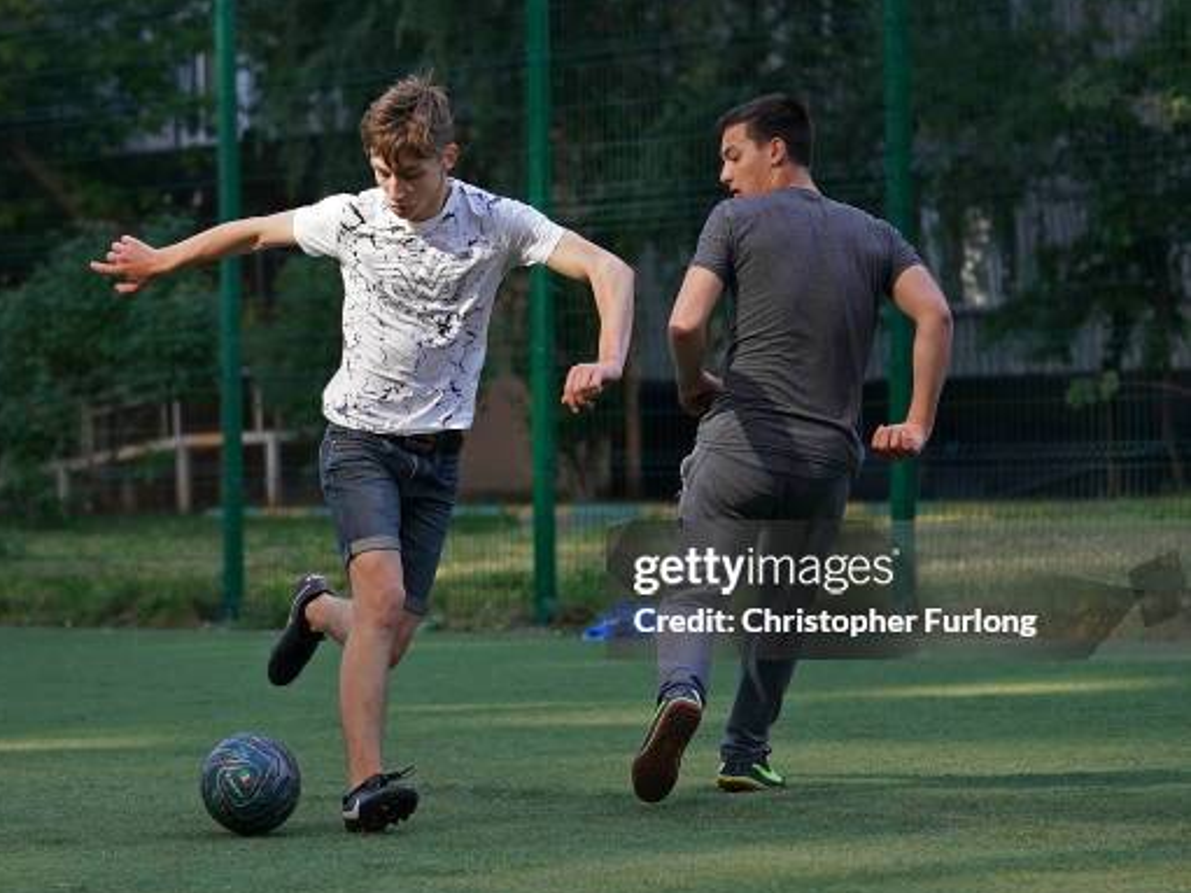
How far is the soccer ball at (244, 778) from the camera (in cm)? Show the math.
Endpoints: (250, 732), (250, 836)
Actual size ≈ 25.6 cm
Size in the image = 836 - 732 = 104 px
Focal length ≈ 2750 px
Distance from the camera = focal length * actual size / size in the image = 2750 * 25.6 / 104 = 676.9 cm
